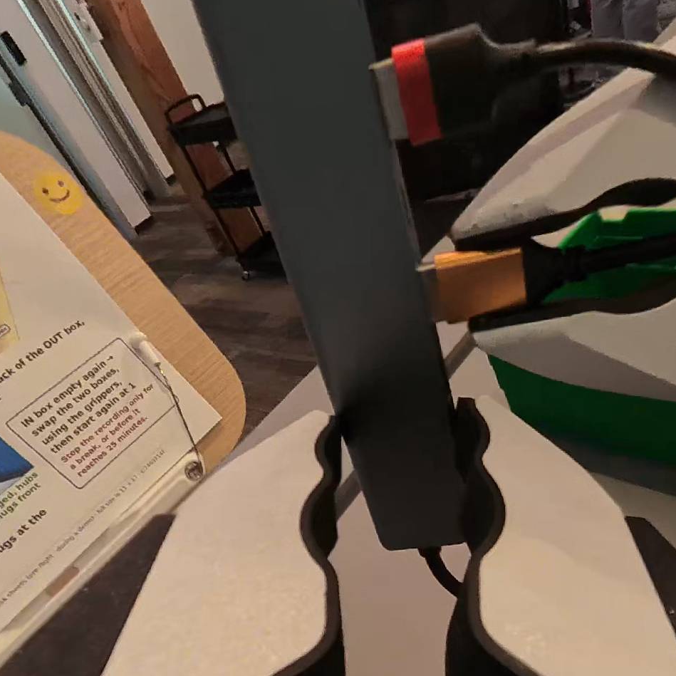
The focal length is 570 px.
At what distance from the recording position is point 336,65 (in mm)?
108

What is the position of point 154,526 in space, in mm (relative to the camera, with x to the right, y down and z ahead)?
(-28, 31, 90)

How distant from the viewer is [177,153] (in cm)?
301.6

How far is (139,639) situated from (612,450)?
1.416ft

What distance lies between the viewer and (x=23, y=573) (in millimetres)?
324

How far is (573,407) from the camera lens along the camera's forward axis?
1.368 feet

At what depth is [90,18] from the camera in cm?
279.1

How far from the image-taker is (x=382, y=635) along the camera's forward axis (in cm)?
37.0

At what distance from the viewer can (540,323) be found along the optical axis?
0.369 ft

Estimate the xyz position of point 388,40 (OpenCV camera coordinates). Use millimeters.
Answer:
(146, -702, 1581)

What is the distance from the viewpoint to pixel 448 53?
105 mm

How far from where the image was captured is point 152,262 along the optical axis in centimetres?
372.8

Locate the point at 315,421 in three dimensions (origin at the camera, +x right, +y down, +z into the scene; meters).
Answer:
(-0.004, 0.018, 0.119)
